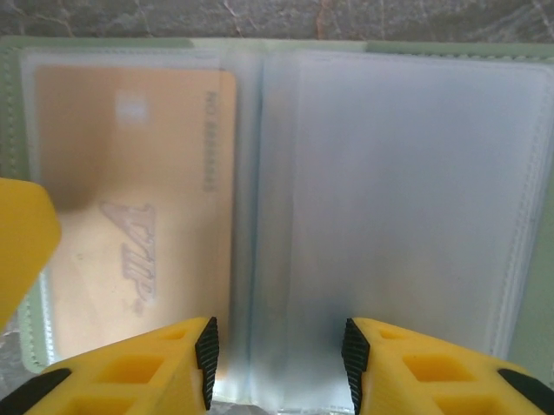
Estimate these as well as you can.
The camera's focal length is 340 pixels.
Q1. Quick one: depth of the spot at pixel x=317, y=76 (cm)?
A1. 8.2 centimetres

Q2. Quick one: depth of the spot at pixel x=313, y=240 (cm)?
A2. 9.0 centimetres

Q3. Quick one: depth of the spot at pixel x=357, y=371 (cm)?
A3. 8.2 centimetres

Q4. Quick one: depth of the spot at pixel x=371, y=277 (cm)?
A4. 9.1 centimetres

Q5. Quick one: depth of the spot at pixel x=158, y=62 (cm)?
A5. 9.1 centimetres

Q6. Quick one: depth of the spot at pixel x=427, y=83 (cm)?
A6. 8.1 centimetres

